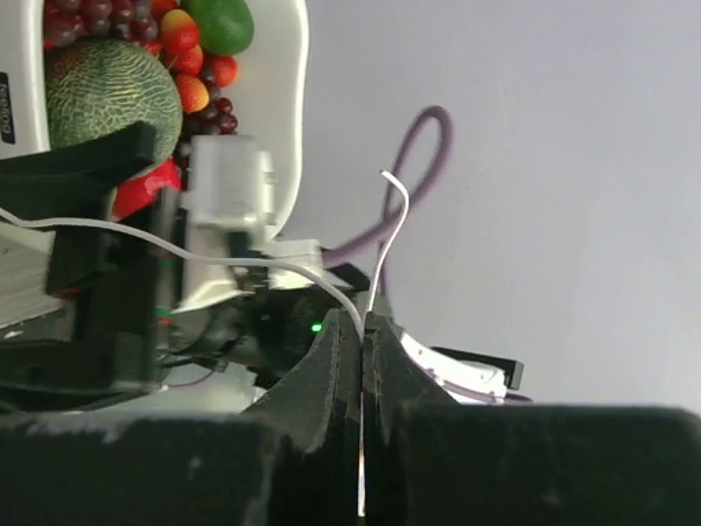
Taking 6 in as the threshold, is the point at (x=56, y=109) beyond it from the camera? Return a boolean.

true

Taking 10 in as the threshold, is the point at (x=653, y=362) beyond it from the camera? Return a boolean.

true

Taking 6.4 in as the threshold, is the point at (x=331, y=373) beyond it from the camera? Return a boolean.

false

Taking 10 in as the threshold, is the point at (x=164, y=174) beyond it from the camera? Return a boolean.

true

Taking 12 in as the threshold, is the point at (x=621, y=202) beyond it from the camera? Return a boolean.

true

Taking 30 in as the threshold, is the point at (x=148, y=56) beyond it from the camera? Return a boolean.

false

